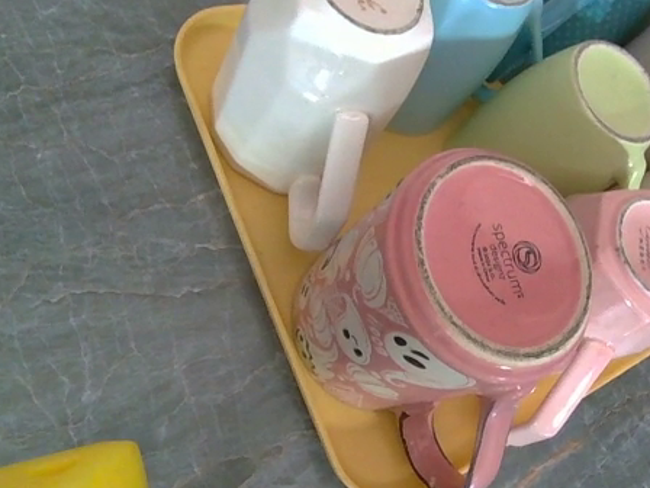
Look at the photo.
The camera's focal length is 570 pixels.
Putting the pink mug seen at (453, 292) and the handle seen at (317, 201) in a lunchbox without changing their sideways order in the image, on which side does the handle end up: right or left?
Left
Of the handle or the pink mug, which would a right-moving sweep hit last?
The pink mug
